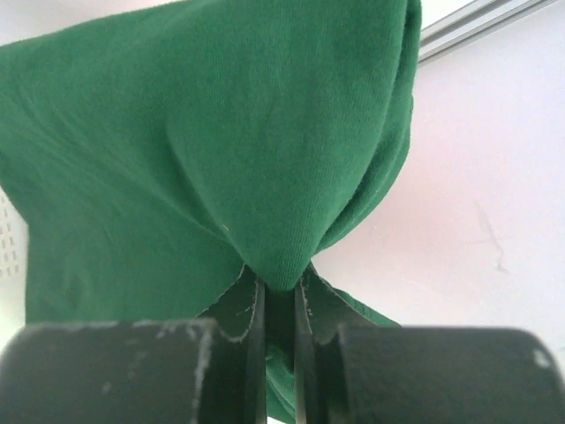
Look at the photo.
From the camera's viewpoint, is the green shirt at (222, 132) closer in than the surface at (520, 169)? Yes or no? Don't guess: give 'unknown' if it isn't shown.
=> Yes
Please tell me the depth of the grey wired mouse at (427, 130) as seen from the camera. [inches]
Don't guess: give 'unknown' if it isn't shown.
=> unknown
